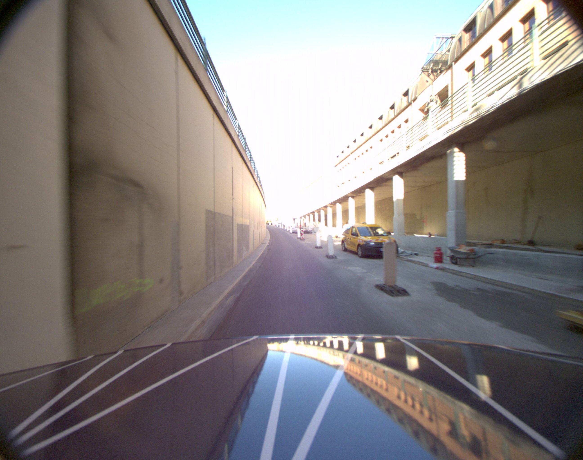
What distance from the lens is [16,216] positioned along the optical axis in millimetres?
1638

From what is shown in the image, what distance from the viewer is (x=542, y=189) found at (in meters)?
9.14

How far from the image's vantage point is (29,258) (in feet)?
5.62

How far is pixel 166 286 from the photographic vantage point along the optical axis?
11.9ft

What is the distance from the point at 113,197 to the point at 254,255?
10.1 m

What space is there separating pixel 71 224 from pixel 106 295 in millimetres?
895

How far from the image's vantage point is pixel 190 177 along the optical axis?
443 centimetres

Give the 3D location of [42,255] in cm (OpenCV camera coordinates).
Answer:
(-219, 20, 180)

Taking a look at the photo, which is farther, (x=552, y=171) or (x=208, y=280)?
(x=552, y=171)

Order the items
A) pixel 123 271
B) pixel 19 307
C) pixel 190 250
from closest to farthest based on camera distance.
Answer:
pixel 19 307, pixel 123 271, pixel 190 250

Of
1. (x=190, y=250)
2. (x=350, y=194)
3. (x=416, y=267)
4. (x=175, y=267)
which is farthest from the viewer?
(x=350, y=194)

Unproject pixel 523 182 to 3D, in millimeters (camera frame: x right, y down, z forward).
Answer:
(11127, -2396, 9847)

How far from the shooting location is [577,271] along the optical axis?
15.5 ft

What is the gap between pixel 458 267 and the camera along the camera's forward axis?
7.39 m

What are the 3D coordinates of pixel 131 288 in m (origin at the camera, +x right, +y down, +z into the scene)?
(-2.20, 0.77, 2.80)

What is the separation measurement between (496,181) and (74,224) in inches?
641

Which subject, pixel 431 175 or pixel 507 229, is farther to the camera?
pixel 431 175

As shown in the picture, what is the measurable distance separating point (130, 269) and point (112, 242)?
473mm

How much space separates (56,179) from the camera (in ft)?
6.23

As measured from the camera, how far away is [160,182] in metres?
3.49

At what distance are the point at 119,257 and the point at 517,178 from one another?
1556cm

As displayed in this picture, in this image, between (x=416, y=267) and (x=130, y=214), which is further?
(x=416, y=267)

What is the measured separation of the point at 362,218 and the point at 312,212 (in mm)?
12126
